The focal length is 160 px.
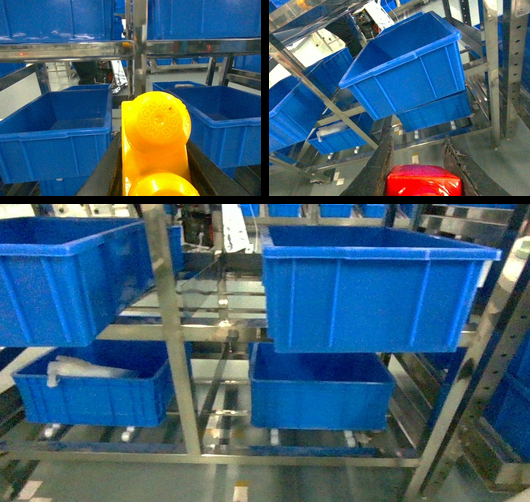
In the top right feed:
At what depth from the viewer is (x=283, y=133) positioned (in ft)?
2.10

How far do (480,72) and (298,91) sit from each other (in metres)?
0.76

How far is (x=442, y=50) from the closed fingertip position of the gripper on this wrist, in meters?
0.34

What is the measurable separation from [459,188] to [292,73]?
2.287 ft

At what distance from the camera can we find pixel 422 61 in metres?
0.41

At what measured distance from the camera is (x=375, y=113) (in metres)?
0.52

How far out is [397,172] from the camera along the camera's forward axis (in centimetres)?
7.7

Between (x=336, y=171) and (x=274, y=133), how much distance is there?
0.90m

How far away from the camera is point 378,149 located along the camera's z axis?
0.08 m

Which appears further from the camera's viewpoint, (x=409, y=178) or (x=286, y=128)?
(x=286, y=128)

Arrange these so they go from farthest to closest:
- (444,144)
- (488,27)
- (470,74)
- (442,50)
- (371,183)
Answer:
(470,74) > (488,27) > (442,50) > (444,144) > (371,183)

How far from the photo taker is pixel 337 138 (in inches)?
42.28

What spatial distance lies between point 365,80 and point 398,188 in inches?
15.77

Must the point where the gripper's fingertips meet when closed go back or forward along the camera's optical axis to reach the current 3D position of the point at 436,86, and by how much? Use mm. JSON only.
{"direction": "forward", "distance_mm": 359}

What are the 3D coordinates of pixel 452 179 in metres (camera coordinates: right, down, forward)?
(0.023, 0.037, 0.075)

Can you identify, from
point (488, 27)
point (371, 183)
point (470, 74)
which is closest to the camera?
point (371, 183)

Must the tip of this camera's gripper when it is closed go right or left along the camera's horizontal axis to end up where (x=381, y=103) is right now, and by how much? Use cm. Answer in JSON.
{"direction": "left", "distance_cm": 7.6}

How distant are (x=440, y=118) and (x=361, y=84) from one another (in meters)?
0.61

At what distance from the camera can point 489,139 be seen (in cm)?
104.6

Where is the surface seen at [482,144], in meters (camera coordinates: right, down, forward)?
(0.511, 0.280, 1.046)

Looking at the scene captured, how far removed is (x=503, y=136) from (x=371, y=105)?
896 millimetres

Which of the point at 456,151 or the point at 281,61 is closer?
the point at 456,151

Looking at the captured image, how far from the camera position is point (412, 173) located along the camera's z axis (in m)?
0.07

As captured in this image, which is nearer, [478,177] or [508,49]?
[478,177]

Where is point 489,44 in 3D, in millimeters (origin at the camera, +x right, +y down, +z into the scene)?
(285, -184, 533)

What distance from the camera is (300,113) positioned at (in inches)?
27.57

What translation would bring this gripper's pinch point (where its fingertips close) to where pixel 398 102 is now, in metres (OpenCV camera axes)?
(-0.023, -0.018, 0.394)
